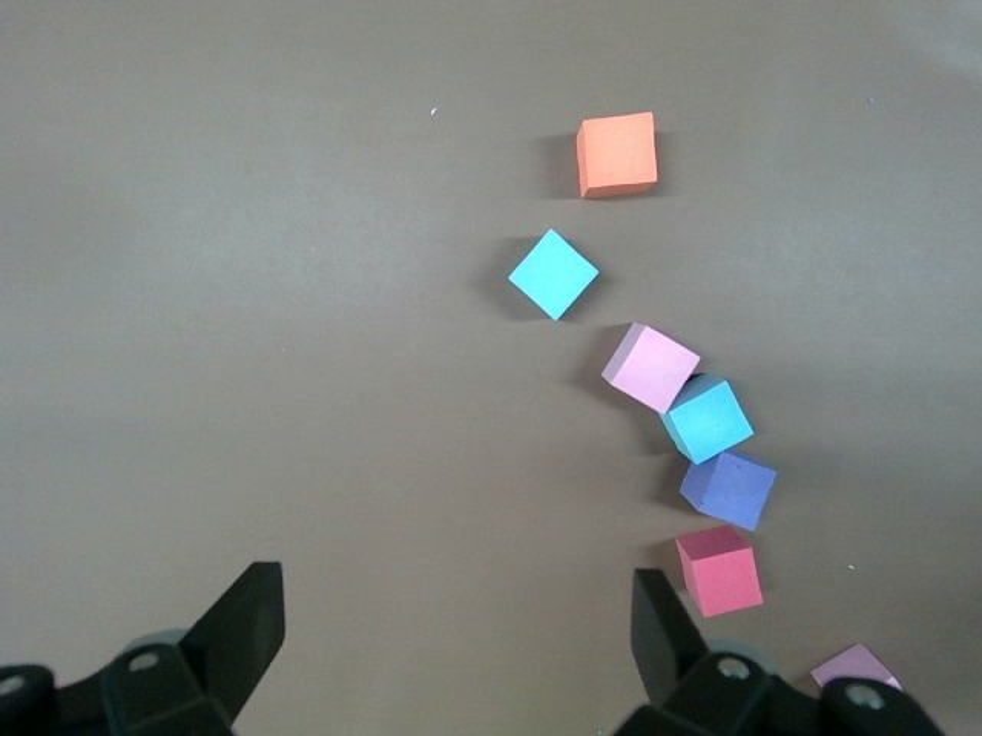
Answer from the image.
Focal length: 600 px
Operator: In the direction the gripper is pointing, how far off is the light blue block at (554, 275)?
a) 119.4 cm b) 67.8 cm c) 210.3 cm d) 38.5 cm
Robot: d
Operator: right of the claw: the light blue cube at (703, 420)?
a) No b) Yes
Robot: b
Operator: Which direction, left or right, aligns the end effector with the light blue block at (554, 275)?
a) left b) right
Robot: b
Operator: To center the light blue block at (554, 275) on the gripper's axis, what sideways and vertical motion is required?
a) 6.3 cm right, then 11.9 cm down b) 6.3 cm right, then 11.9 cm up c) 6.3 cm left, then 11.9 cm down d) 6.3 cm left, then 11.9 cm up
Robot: b
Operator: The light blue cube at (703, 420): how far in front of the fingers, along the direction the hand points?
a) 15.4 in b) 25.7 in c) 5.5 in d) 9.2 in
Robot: a
